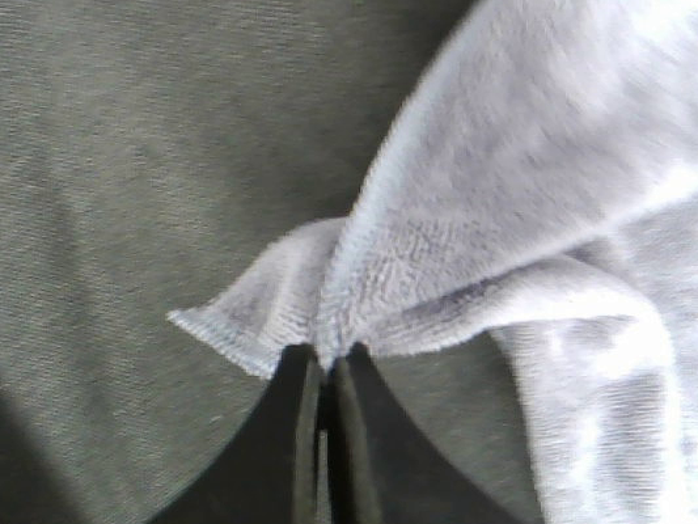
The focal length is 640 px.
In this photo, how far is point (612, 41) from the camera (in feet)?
0.68

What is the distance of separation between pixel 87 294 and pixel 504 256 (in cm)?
15.6

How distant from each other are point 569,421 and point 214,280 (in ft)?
0.43

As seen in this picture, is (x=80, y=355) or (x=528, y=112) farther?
(x=80, y=355)

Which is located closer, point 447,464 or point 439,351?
point 447,464

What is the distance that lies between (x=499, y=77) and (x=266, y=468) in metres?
0.17

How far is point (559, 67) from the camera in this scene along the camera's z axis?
0.21m

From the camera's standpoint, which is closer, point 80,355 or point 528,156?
point 528,156

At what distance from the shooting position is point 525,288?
0.670ft

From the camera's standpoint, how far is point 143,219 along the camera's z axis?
0.788 feet

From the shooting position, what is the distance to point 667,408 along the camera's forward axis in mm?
217

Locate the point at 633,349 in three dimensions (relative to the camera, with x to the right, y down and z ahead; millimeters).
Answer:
(91, 28, 215)

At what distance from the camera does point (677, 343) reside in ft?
0.71

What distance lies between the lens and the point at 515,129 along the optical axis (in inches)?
8.39

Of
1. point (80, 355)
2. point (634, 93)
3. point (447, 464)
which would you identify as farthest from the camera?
point (80, 355)

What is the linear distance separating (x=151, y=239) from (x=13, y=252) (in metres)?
0.06

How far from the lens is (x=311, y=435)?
90mm

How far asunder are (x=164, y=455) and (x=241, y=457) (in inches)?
7.36

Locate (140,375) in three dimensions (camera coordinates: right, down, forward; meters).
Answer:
(-0.080, 0.043, 0.249)

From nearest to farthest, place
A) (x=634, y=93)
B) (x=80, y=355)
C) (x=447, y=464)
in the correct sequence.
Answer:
(x=447, y=464) < (x=634, y=93) < (x=80, y=355)

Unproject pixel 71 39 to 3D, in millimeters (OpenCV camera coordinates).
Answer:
(-104, -83, 234)

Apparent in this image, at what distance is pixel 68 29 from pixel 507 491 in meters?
0.23

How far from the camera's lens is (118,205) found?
0.789 feet
